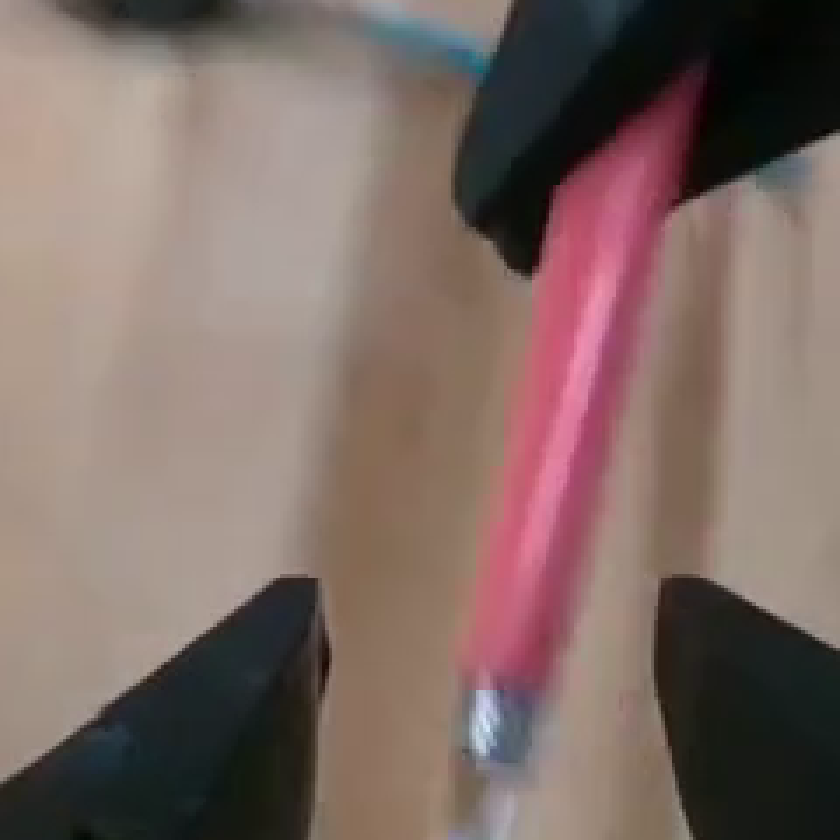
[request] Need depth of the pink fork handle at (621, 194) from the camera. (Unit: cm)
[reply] The pink fork handle at (621, 194) has a depth from the camera of 14.2 cm.
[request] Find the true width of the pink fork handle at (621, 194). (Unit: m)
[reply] The span of the pink fork handle at (621, 194) from edge to edge is 0.012 m.
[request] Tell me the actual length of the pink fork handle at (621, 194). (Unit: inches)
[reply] At its longest, the pink fork handle at (621, 194) measures roughly 2.8 in.
